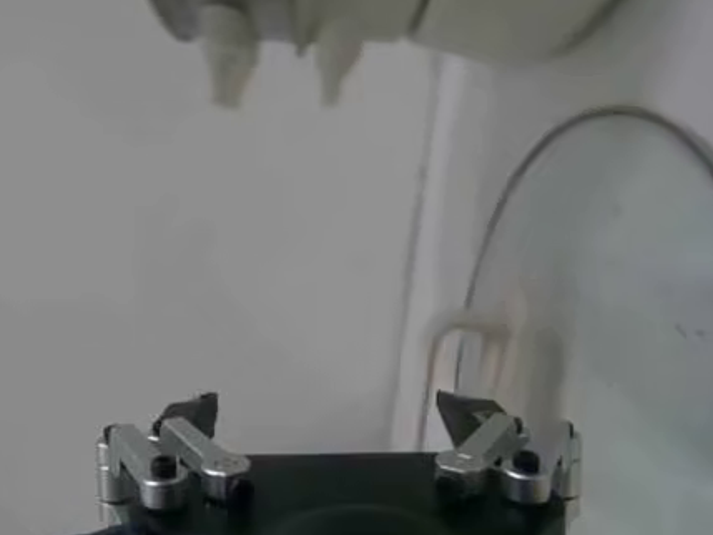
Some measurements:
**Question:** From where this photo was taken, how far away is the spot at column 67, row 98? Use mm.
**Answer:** 599 mm

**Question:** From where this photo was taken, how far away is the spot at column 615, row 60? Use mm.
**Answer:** 263 mm

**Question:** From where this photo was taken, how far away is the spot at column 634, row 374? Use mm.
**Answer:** 224 mm

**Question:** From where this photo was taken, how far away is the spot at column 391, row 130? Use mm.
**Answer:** 637 mm

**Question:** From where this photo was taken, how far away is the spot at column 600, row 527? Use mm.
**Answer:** 233 mm

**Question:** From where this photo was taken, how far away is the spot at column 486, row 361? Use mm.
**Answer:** 275 mm

